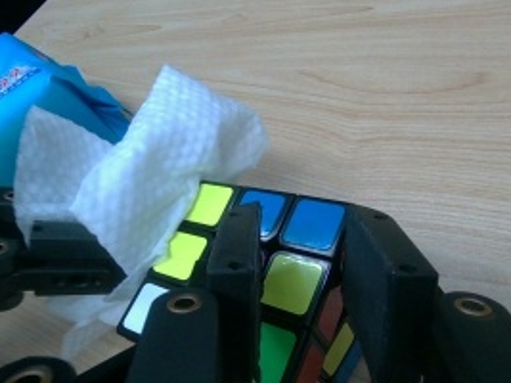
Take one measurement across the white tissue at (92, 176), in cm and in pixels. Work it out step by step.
Actual size: about 5.6 cm
Opposite edges: (26, 118), (167, 242)
Size in the image = sqrt((167 - 26)^2 + (242 - 118)^2) = 188 px
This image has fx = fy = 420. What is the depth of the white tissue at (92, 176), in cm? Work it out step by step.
Distance from the camera = focal length * actual size / size in the image = 420 * 5.6 / 188 = 12.5 cm
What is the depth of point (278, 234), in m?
0.104
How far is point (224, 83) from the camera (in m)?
0.265
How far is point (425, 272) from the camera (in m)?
0.072
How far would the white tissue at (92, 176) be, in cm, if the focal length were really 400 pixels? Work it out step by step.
Distance from the camera = focal length * actual size / size in the image = 400 * 5.6 / 188 = 11.9 cm
